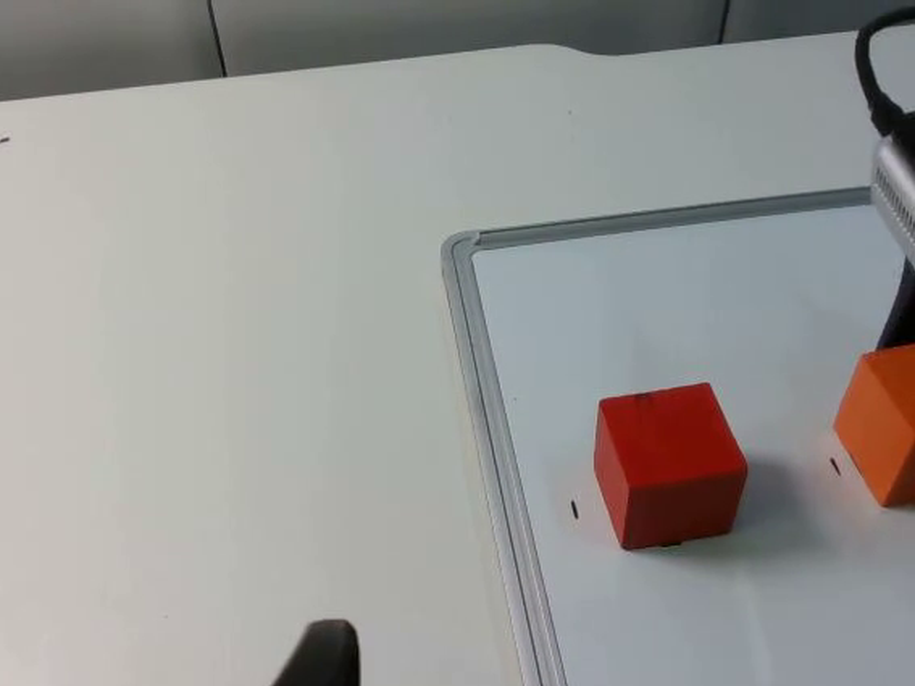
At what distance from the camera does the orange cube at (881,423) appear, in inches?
17.4 in.
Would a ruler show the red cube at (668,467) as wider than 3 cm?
Yep.
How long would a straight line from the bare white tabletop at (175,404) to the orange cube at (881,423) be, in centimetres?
34.4 cm.
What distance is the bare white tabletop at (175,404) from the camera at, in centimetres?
52.6 cm.
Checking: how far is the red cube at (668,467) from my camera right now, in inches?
16.1 in.
